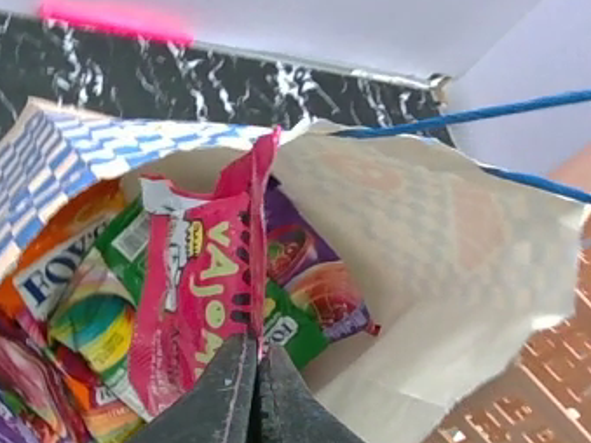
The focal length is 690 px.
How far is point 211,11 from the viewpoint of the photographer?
29.25 inches

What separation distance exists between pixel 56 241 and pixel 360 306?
0.214 metres

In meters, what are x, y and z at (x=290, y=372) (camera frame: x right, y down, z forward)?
(-0.001, 0.026, 0.117)

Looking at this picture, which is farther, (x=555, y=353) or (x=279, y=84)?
(x=279, y=84)

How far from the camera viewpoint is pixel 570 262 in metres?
0.310

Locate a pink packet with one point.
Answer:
(199,302)

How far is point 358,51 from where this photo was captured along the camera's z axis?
2.894ft

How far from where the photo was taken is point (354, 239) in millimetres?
440

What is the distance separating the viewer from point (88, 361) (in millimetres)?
435

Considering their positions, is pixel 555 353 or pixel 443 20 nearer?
pixel 555 353

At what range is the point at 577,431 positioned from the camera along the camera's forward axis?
313mm

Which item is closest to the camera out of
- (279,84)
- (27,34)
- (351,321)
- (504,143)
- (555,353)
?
(555,353)

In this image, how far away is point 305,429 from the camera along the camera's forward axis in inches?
3.53

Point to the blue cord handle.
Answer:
(557,100)

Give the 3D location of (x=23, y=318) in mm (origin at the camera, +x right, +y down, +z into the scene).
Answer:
(-175, 62, 428)

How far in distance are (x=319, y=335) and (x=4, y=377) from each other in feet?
0.685

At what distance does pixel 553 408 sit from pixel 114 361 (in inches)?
10.51

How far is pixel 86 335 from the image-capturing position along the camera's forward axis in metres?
0.429

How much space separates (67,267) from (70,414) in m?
0.100
